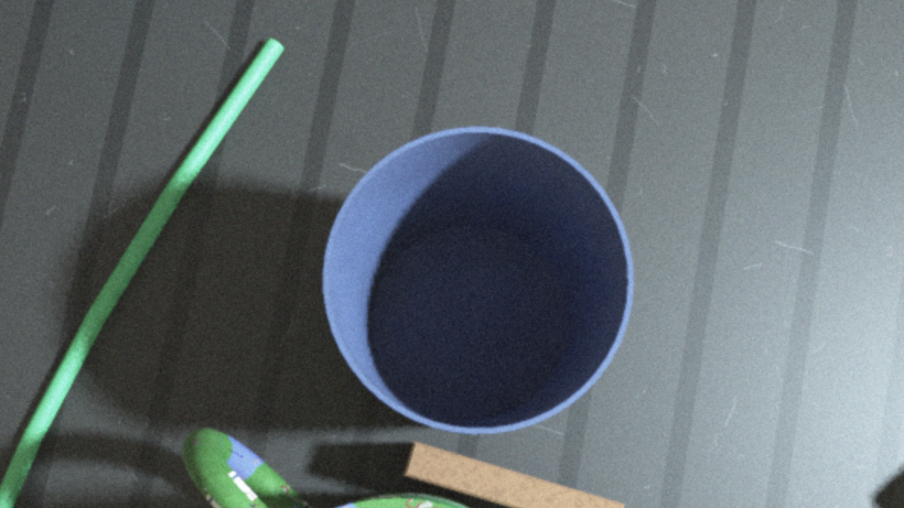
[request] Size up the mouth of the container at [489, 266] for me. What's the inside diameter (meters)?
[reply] 0.076 meters
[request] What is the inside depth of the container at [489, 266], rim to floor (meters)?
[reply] 0.103 meters
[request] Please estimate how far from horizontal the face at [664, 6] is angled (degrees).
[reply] 0°
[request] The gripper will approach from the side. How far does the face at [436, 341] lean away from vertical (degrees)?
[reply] 90°
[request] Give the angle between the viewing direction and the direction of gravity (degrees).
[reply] 10°
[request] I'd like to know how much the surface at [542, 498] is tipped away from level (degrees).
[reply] 0°
